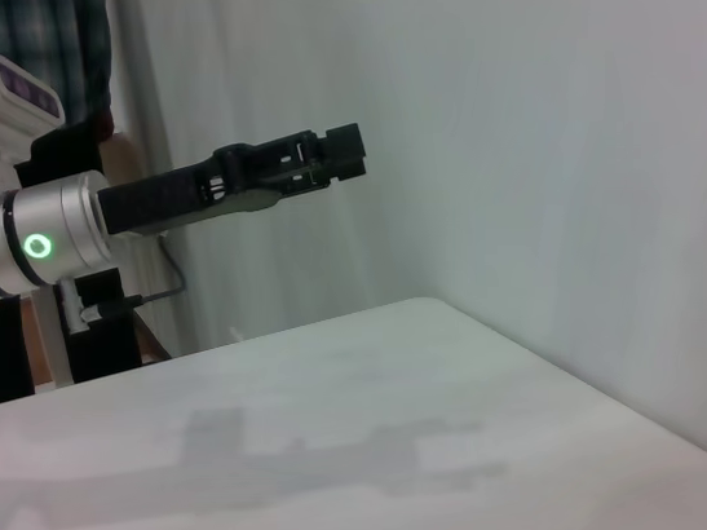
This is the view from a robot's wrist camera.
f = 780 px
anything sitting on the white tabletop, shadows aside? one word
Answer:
No
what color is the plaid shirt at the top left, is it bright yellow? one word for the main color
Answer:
Blue
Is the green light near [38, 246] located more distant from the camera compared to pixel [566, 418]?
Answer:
No
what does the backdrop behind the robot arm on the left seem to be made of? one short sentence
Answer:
It looks like white fabric, hanging like a curtain.
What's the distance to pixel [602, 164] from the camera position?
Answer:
56.6 centimetres
